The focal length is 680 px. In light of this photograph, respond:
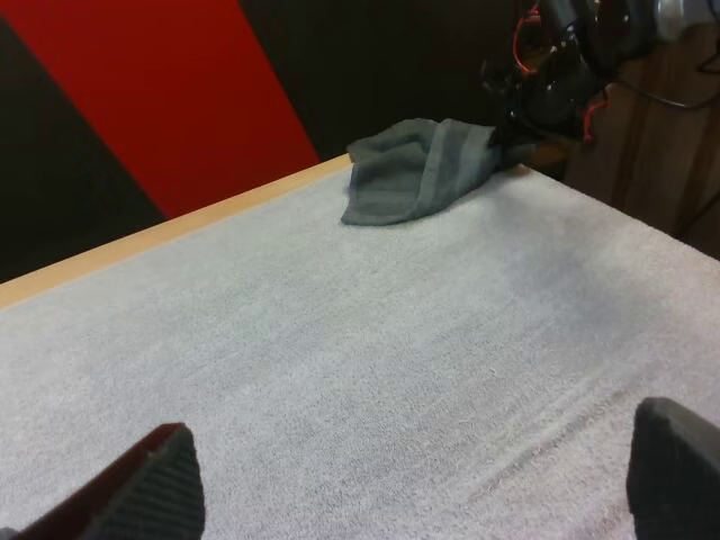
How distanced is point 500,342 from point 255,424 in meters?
0.23

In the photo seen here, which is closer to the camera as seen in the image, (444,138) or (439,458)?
(439,458)

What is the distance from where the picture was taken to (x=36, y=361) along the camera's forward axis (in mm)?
606

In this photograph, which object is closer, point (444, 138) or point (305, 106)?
point (444, 138)

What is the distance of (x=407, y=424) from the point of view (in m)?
0.56

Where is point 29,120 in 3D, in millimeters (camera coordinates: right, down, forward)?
(-505, -237, 1013)

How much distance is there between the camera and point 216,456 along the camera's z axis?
528 mm

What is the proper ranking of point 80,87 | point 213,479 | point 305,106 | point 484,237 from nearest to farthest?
1. point 213,479
2. point 484,237
3. point 80,87
4. point 305,106

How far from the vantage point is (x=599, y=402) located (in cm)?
57.9

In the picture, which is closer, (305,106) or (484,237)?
(484,237)

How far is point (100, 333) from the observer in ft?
2.09

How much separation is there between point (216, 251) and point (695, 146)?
3.861ft

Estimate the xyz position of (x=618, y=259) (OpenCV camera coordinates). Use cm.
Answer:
(26.4, -2.5, 74.6)

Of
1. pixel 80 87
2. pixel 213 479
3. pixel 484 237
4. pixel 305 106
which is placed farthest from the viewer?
pixel 305 106

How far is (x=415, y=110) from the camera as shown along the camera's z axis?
56.49 inches

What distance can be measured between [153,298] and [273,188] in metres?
0.24

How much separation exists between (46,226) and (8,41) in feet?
0.98

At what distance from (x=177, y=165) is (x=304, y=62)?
28.9 cm

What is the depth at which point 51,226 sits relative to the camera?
1.12 metres

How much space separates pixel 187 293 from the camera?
26.96 inches

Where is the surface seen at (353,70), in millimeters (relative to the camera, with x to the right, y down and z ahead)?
(-38, -397, 1289)

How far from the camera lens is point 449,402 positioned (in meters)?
0.57

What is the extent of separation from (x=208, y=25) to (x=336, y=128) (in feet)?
1.10
